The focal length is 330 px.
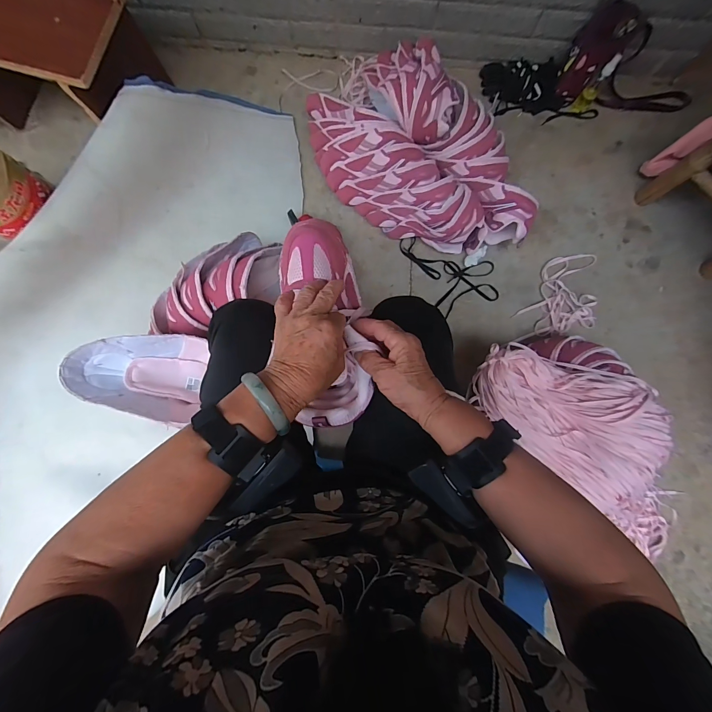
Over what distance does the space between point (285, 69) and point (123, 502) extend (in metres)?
1.10

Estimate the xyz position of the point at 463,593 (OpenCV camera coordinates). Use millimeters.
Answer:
(78, 173, 243)

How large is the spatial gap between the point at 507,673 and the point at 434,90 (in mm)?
886

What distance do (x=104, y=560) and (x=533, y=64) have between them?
1247 millimetres

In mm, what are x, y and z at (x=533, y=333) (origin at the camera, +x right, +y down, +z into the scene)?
(450, -56, 844)

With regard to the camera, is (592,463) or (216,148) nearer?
(592,463)

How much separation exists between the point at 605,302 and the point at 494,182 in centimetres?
42.3

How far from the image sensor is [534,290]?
33.94 inches

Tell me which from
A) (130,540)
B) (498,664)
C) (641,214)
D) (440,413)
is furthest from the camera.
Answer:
(641,214)

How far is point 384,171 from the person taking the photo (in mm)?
750

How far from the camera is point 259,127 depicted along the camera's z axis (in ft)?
2.71

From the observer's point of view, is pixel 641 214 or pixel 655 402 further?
pixel 641 214

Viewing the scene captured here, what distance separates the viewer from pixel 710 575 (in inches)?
31.76

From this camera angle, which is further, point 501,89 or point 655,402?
point 501,89

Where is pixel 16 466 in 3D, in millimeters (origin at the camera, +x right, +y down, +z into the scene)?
(-808, 263, 793)

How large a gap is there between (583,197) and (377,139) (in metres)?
0.55

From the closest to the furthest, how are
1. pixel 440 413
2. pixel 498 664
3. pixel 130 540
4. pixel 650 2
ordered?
pixel 498 664 < pixel 130 540 < pixel 440 413 < pixel 650 2

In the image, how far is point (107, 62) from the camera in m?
0.70

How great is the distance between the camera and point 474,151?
0.76 metres

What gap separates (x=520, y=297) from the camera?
33.91 inches

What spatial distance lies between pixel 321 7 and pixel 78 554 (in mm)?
1119

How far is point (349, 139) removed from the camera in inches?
30.38

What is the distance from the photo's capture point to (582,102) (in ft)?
2.79
